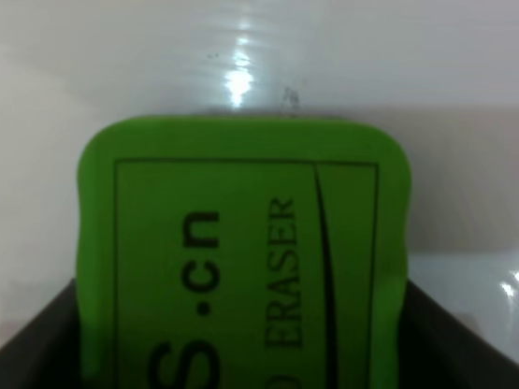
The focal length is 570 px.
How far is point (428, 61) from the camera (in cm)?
11.7
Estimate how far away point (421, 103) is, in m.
0.119
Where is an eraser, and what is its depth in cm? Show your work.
Location: (243, 250)
Opposite edges: (77, 252), (405, 252)
Span in pixels = 405 − 77 = 328 px
Actual span ≈ 5.4 cm
Depth = focal length × actual span ÷ span in pixels = 570 × 5.4 ÷ 328 = 9.4 cm
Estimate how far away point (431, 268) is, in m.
0.128
